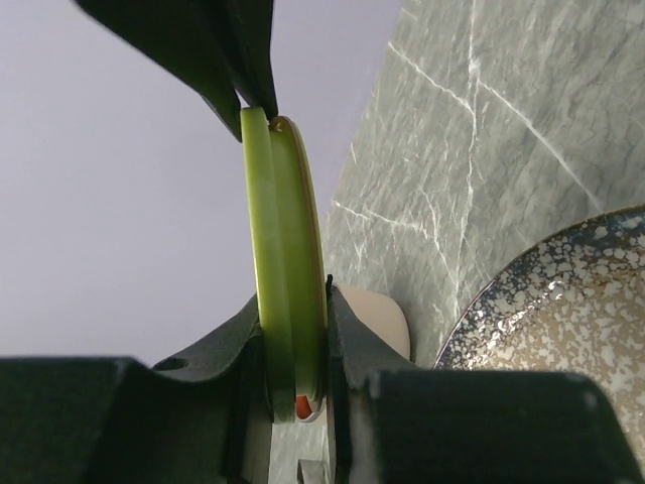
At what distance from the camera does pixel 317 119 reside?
591mm

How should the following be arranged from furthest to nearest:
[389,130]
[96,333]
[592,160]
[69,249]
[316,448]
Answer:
1. [96,333]
2. [69,249]
3. [389,130]
4. [316,448]
5. [592,160]

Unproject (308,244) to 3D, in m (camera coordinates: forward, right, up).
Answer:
(0.106, -0.003, 0.000)

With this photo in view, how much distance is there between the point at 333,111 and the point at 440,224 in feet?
1.12

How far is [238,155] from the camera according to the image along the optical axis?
1.942 feet

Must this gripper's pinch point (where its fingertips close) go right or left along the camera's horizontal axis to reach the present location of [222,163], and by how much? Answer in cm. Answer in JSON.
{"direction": "left", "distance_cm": 14.3}

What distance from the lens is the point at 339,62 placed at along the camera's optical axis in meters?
0.56

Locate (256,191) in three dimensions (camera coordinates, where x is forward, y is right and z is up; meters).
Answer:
(0.101, -0.016, 0.014)

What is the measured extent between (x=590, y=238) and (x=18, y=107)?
65.3cm

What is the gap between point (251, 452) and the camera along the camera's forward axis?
0.07 metres

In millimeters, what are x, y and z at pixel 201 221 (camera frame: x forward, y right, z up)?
(622, -189, 37)

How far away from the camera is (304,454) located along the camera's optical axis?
46.2cm

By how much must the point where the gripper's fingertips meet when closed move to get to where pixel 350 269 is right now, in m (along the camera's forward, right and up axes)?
(0.326, 0.041, -0.013)

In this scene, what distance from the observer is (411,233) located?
13.92 inches

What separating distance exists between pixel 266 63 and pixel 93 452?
0.374 ft

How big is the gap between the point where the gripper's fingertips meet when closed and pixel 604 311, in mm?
124

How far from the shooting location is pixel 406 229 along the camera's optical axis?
36.4 cm

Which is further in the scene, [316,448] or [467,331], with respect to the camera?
[316,448]

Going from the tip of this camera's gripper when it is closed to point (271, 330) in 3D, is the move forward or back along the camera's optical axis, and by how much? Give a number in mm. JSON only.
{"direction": "back", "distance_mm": 54}

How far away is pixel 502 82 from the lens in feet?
0.93

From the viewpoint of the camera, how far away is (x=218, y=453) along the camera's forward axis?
0.06 metres

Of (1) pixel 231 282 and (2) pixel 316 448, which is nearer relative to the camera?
(2) pixel 316 448

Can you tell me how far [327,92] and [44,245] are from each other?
48.7cm

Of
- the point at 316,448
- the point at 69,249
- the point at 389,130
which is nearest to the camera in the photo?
the point at 316,448

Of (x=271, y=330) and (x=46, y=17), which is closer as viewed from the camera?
(x=271, y=330)

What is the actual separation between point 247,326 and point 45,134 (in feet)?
1.95

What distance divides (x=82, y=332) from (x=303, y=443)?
1.447 feet
